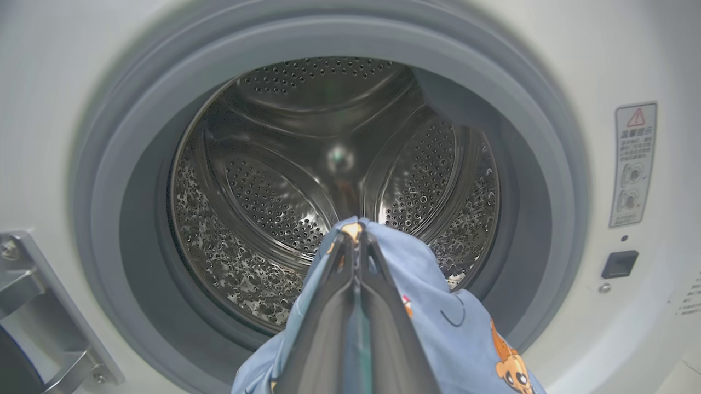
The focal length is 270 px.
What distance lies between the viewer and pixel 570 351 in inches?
8.76

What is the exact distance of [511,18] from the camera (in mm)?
108

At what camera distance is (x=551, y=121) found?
0.131 meters

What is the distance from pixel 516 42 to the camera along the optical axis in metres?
0.111

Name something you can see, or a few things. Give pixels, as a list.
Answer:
- grey gasket [137, 164]
- light blue garment [432, 306]

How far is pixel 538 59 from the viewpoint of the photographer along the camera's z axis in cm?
11.4

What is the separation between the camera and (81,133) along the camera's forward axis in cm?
12.5

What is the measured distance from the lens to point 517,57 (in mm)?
113

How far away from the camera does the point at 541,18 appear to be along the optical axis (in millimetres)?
107
